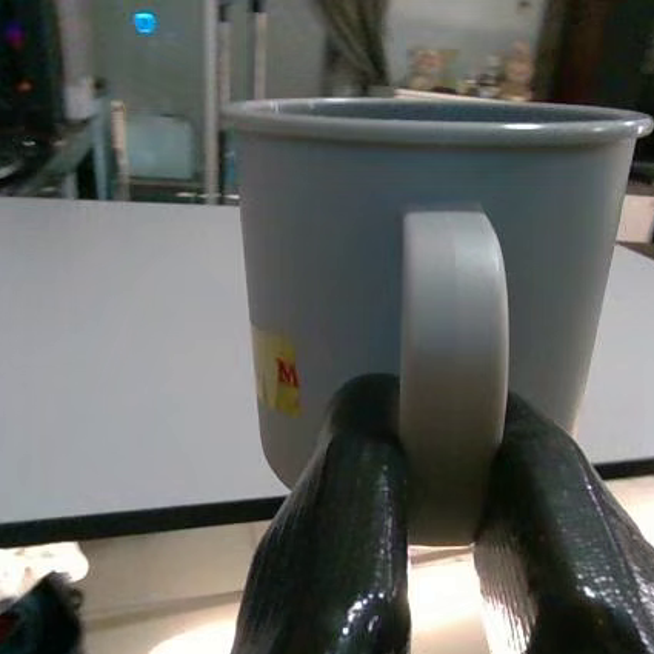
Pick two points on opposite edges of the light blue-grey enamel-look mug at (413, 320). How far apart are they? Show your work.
Physical size ≈ 7.3 cm
Opposite edges: (250, 316), (596, 326)
Size in pixels = √((596 − 250)² + (326 − 316)²) = 346 px
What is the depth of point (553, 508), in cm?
6.4
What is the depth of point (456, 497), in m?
0.08
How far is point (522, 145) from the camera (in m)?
0.09
